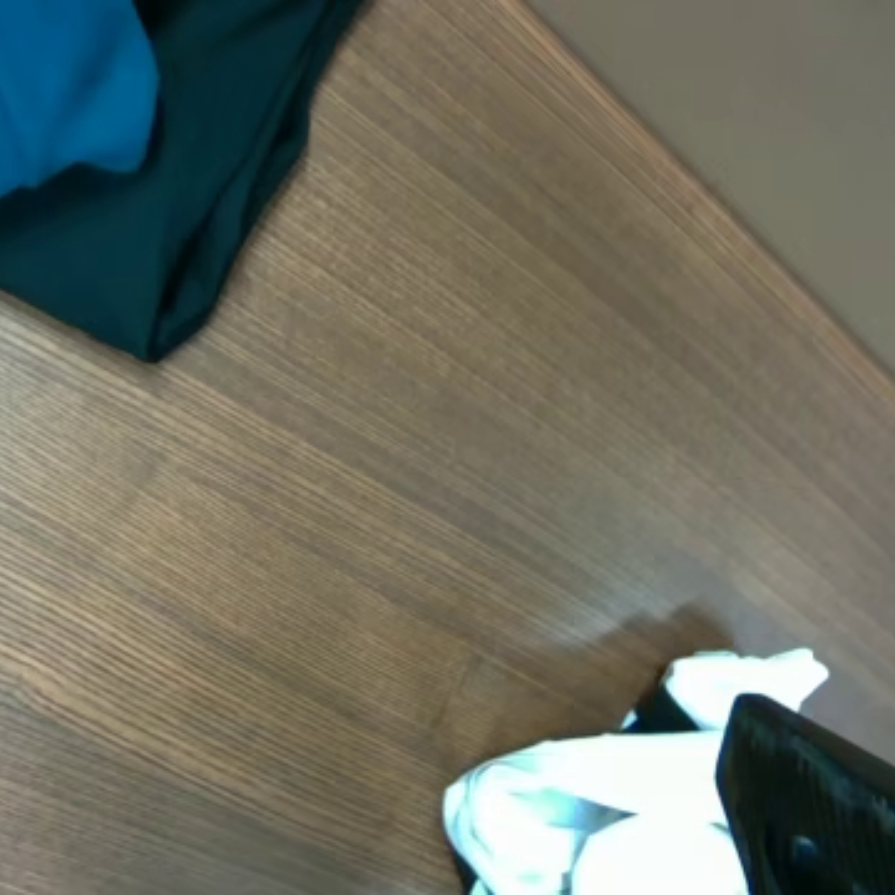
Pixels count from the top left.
Query: Where does the black garment at (x=105, y=244) sit relative to the end effector, in its frame, along all three axes, in centimeters?
Result: In the end effector's own frame, reaching the black garment at (x=105, y=244) takes a move of 7.6 cm to the left, 1.6 cm up and 19.6 cm forward.
Query: Gripper needs to face the white garment at (x=530, y=806). What's the shift across and up/down, in centimeters?
Result: For the TCP to aim directly at the white garment at (x=530, y=806), the required in-plane correction is 8.3 cm to the right and 21.5 cm down.
Query: I need the approach-axis distance from the fingertips to the white garment at (x=530, y=806). I need it in centimeters.
Result: The forward distance from the fingertips along the gripper's axis to the white garment at (x=530, y=806) is 17.1 cm.
